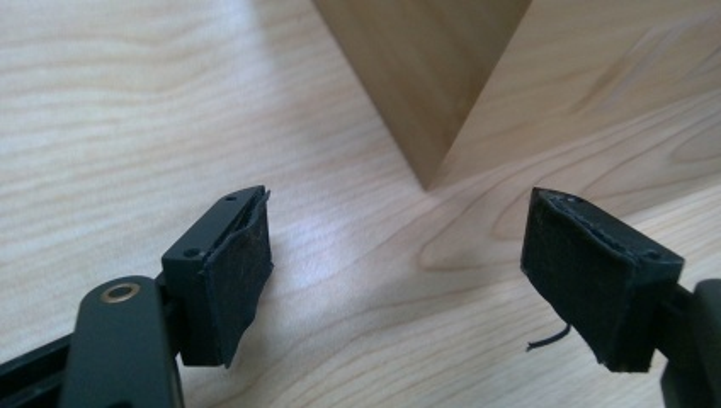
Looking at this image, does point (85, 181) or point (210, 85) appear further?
point (210, 85)

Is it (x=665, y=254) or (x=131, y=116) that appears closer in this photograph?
(x=665, y=254)

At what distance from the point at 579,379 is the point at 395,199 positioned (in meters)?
0.07

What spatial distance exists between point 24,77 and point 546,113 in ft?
0.57

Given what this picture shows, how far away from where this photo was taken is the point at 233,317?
0.07 m

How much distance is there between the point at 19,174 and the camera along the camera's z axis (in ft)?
0.36

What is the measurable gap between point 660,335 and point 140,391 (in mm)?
80

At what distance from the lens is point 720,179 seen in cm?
14.3

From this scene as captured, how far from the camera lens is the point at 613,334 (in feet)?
0.22

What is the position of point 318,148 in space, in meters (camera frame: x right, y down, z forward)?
(-0.014, -0.019, 0.127)

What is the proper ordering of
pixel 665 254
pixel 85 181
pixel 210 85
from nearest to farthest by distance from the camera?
pixel 665 254 → pixel 85 181 → pixel 210 85

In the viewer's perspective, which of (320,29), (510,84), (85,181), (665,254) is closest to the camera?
(665,254)

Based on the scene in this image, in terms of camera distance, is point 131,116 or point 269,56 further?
point 269,56

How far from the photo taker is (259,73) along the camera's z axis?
0.14 m

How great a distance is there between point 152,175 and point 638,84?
0.530ft

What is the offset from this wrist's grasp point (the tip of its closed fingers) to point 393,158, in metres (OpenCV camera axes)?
(0.002, -0.023, 0.015)

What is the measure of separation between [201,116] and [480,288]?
109 mm

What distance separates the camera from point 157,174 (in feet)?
0.38

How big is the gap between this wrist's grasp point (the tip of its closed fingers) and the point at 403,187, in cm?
1.7

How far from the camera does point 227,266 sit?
6.7 centimetres

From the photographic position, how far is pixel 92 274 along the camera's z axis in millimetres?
100

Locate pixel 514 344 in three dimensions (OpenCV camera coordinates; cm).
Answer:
(4.4, 4.0, 10.5)

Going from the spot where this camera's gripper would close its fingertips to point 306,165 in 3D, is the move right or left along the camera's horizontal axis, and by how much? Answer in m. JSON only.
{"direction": "left", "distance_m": 0.028}

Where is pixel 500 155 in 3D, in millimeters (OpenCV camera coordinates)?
(48, -17, 125)

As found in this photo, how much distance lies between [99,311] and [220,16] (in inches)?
5.36

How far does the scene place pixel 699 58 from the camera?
12.5 cm

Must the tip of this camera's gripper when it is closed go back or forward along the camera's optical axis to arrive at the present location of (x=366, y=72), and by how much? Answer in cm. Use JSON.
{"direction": "forward", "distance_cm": 2.3}
